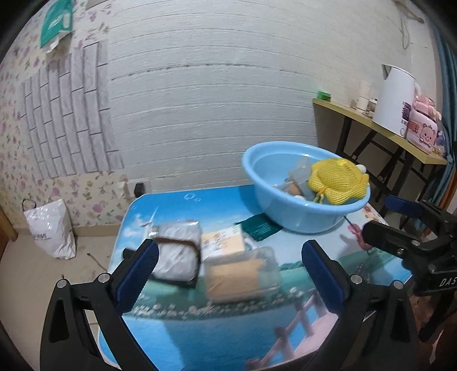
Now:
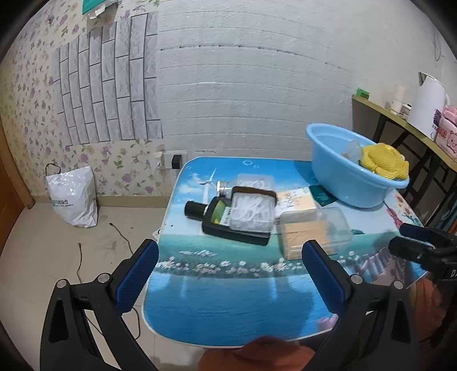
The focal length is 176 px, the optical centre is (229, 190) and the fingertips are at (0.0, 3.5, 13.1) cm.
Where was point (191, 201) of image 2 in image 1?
[127, 249]
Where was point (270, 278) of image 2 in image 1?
[197, 320]
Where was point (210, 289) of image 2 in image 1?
[145, 329]
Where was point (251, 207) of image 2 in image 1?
[171, 257]
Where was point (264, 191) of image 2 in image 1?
[182, 241]
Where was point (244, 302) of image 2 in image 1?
[174, 341]
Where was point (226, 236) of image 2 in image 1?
[157, 281]
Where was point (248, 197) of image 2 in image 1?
[169, 246]
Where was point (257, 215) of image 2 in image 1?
[175, 266]
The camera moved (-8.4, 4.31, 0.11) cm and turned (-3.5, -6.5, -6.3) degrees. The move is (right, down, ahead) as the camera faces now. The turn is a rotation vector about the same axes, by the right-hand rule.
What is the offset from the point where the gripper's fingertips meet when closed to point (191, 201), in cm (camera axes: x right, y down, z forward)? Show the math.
Match in image 1: (127, 249)
Lens distortion: too large to triangulate
Estimated depth ≈ 24.5 cm
Right of the camera = (x - centre x) × depth / focal length = (191 - 229) × 24.5 / 176 = -5.3 cm
Down from the camera = (y - centre y) × depth / focal length = (201 - 190) × 24.5 / 176 = 1.5 cm
From the fingertips = (right, down, depth) - fingertips = (-5.3, 1.5, 24.5) - (0.0, 3.5, 13.1) = (-5.3, -2.0, 11.4) cm
Would closing now pinch that exact spot? no
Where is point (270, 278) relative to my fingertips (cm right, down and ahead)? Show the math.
Match in image 1: (197, 320)
Lens distortion: too large to triangulate
Estimated depth ≈ 18.2 cm
Right of the camera ≈ 4.8 cm
Down from the camera ≈ 10.2 cm
From the fingertips = (right, down, depth) - fingertips = (4.8, 10.2, 18.2) - (0.0, 3.5, 13.1) = (4.8, 6.7, 5.1) cm
Would closing now pinch that exact spot? no
